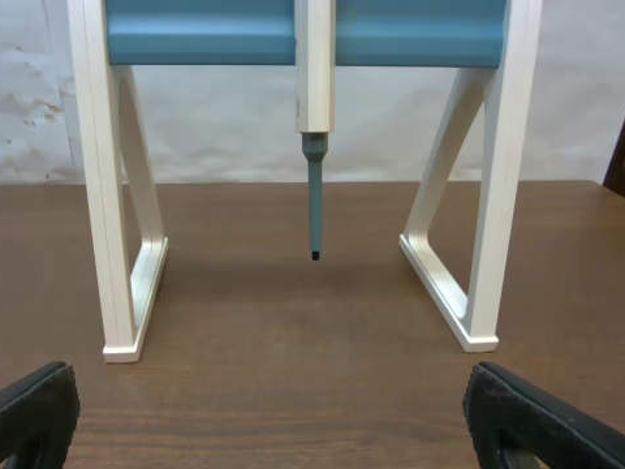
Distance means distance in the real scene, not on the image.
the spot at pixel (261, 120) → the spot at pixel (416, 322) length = 0.351 metres
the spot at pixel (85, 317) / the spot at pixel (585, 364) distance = 0.411 metres
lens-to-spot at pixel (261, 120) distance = 0.588 metres
